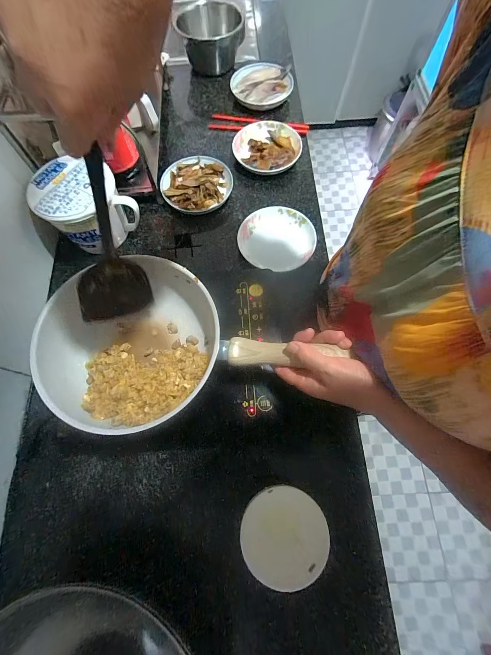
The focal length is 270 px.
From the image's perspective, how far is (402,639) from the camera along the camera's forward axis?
0.924 metres

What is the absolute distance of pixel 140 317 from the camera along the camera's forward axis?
43.2cm

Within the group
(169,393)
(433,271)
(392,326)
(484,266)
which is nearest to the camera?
(484,266)

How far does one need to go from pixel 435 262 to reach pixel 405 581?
4.631ft

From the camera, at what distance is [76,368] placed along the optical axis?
0.396 m

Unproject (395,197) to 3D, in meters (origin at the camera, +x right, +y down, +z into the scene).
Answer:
(0.125, -0.107, 0.240)

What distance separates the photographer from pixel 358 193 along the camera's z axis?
175.1 cm

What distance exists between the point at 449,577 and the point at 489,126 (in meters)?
1.529

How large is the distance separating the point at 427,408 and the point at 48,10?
0.343 meters

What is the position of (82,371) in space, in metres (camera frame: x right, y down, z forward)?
(-0.257, 0.070, 0.401)

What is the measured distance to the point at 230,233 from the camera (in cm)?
58.8

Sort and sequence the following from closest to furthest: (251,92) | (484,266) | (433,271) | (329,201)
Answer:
(484,266) → (433,271) → (251,92) → (329,201)

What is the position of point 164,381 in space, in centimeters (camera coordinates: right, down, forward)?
(-11.5, 7.8, 36.4)

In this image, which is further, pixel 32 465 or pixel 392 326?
pixel 32 465

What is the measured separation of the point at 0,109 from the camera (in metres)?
0.447

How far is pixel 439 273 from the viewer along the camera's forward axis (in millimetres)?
218

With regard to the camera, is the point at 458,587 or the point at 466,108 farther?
the point at 458,587

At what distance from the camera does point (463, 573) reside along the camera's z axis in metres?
1.021

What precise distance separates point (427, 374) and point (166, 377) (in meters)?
0.300

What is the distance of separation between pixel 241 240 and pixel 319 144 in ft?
5.871

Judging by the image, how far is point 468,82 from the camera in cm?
20.3

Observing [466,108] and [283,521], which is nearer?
[466,108]

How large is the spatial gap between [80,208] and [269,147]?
1.442 feet
